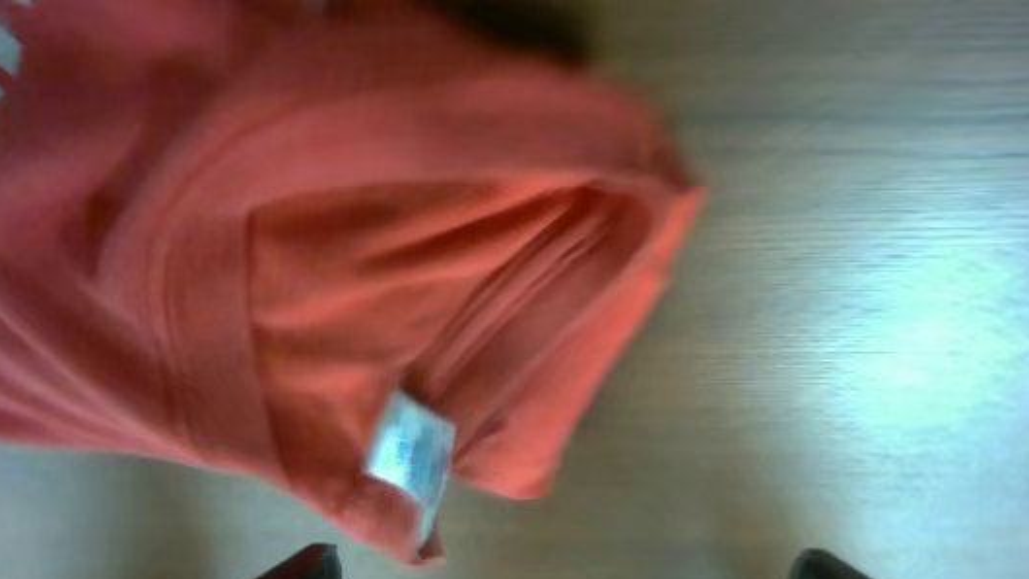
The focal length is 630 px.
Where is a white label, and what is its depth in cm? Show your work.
Pixel: (412, 445)
Edges: (370, 454), (444, 476)
Size in the image = sqrt((444 - 370)^2 + (476 - 454)^2) = 77 px
Physical size: about 2.4 cm
Distance from the camera = focal length * physical size / size in the image = 630 * 2.4 / 77 = 19.6 cm
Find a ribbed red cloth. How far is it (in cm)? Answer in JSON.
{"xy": [305, 210], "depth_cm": 17.0}
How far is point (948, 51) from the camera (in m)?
0.164
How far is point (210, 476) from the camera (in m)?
0.293
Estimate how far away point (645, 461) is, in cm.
26.5
